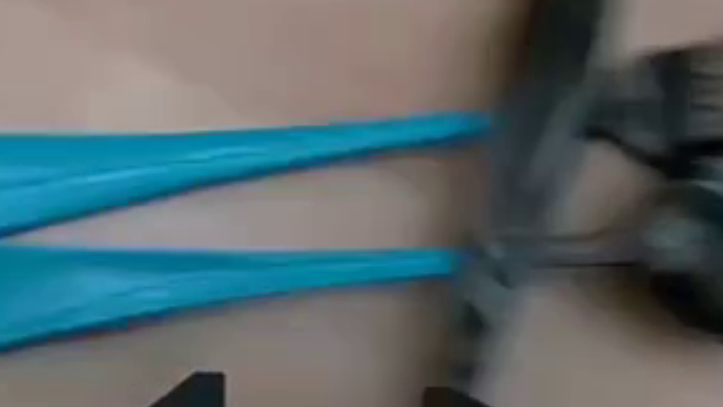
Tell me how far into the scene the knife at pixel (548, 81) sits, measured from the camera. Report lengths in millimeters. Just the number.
165

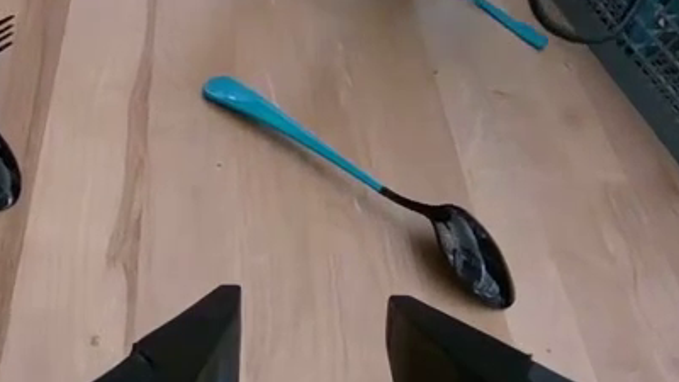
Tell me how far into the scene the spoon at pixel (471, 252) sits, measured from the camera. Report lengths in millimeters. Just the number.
290

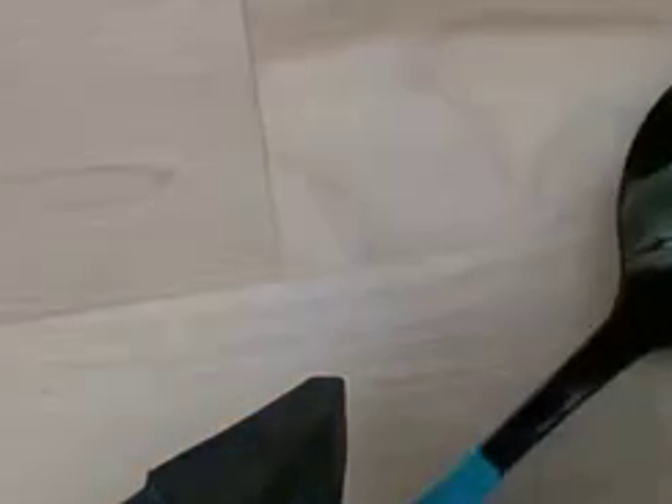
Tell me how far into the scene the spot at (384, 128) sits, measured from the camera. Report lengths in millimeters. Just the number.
138

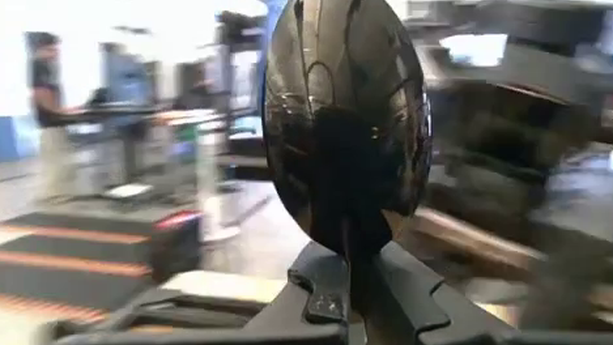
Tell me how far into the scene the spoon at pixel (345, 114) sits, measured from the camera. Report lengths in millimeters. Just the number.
83

